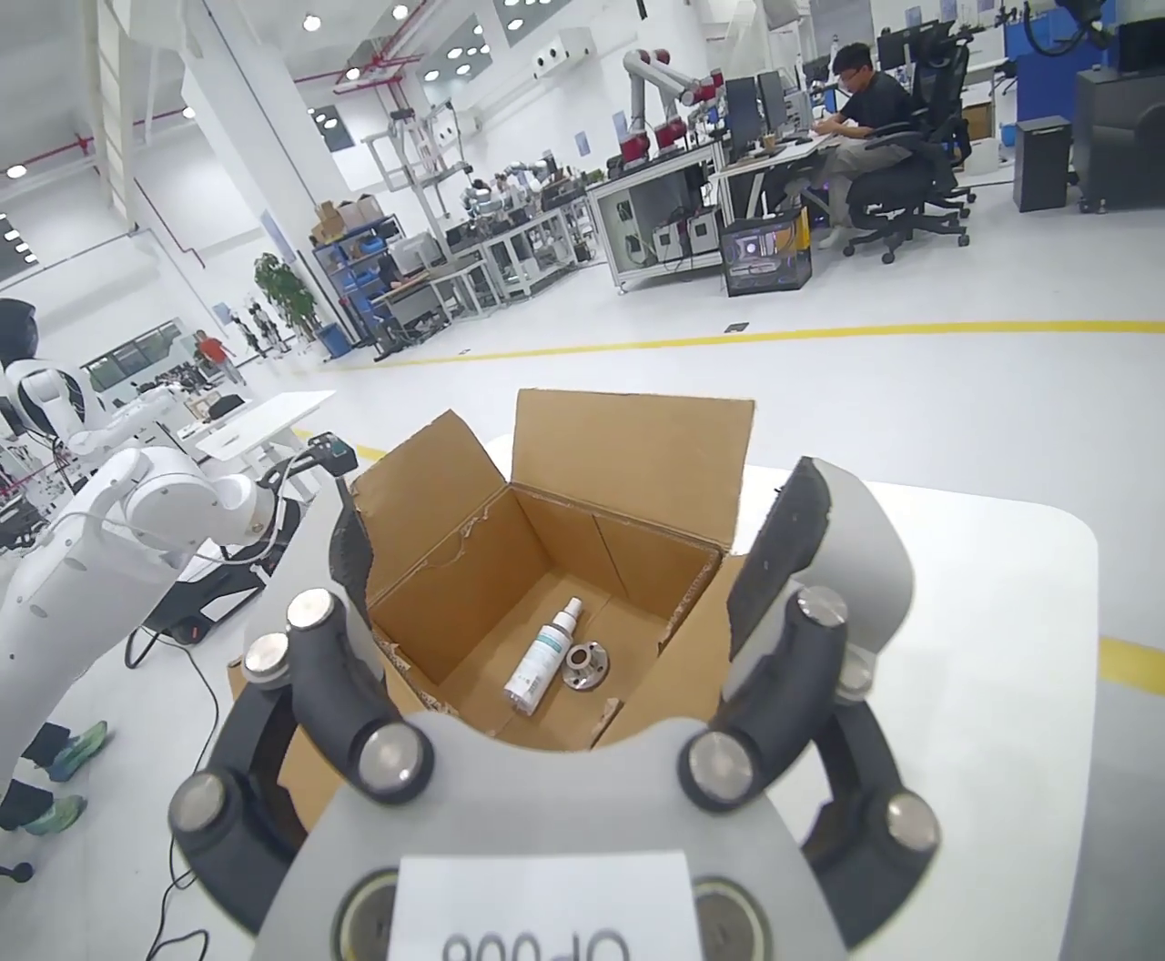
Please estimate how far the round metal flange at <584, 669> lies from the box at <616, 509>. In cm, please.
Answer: They're about 18.3 cm apart.
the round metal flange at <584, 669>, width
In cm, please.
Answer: 5.0 cm
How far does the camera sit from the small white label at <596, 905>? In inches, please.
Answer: Roughly 1.8 in.
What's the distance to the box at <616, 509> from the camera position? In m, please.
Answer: The box at <616, 509> sits about 0.437 m away.
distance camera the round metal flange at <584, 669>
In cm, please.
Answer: Looks like 47.2 cm.
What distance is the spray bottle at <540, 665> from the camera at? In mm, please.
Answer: It's 476 mm away.
